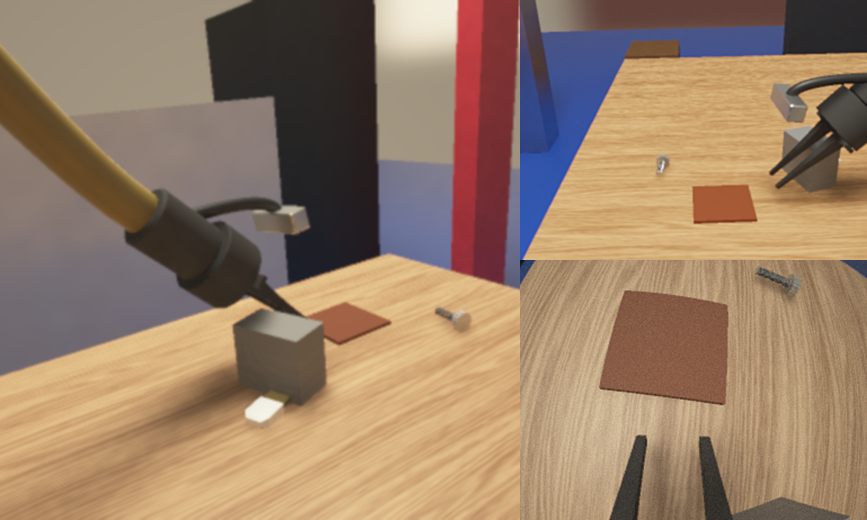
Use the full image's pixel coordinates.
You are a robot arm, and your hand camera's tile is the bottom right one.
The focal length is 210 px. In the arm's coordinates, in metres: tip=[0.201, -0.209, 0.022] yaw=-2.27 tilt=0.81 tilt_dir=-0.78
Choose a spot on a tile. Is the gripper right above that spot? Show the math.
Tile: pixel (667, 348)
Going straight down, the gripper lands at: (669, 442)
Gap right in the picture ~ -0.003 m
Gap up in the picture ~ 0.064 m
Picture right, in the arm's axes = (cos(yaw), sin(yaw)) = (cos(-2.27), sin(-2.27)) = (-0.644, -0.765)
Picture up, in the arm's axes = (-sin(yaw), cos(yaw)) = (0.765, -0.644)
Move = gap right * picture right + gap up * picture up = -0.003 * (-0.644, -0.765) + 0.064 * (0.765, -0.644) = (0.051, -0.039) m
Target = tip + move = (0.201, -0.209) + (0.051, -0.039) = (0.252, -0.248) m
Length of the move = sqrt(0.051**2 + (-0.039)**2) = 0.064 m
Lined up (within 0.02 m)? 0.064 >= 0.02, so no
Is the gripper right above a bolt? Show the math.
Bolt: pixel (787, 283)
Going straight down, the gripper lands at: (669, 442)
Gap right in the picture ~ 0.107 m
Gap up in the picture ~ 0.149 m
Picture right, in the arm's axes = (cos(yaw), sin(yaw)) = (cos(-2.27), sin(-2.27)) = (-0.644, -0.765)
Picture up, in the arm's axes = (-sin(yaw), cos(yaw)) = (0.765, -0.644)
Move = gap right * picture right + gap up * picture up = 0.107 * (-0.644, -0.765) + 0.149 * (0.765, -0.644) = (0.045, -0.178) m
Target = tip + move = (0.201, -0.209) + (0.045, -0.178) = (0.246, -0.387) m
Length of the move = sqrt(0.045**2 + (-0.178)**2) = 0.184 m
Lined up (within 0.02 m)? 0.184 >= 0.02, so no
